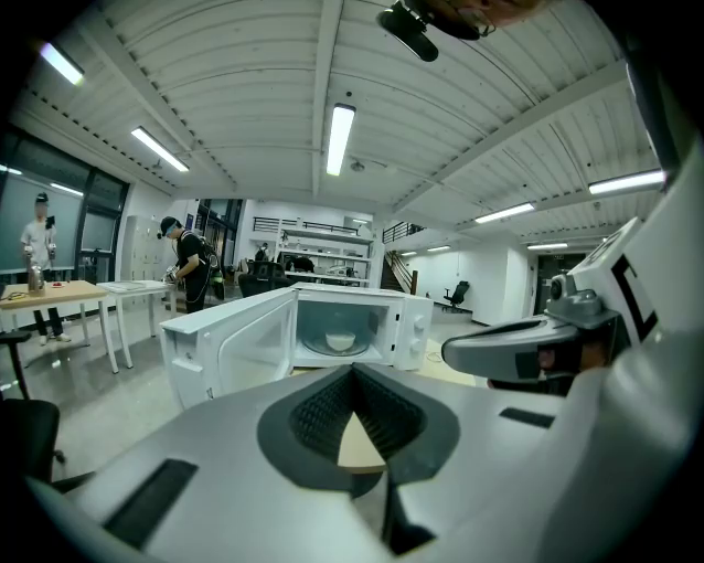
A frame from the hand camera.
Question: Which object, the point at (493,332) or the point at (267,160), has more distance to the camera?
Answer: point at (267,160)

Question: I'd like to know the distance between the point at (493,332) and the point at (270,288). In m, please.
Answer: 1.48

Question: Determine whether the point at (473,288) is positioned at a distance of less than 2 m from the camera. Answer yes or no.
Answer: no

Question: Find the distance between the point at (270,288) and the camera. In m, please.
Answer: 1.35

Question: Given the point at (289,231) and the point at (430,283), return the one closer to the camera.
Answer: point at (289,231)

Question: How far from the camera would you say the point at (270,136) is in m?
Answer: 1.77

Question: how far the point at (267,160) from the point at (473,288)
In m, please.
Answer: 6.31

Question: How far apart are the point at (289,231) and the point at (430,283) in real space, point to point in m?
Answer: 4.92

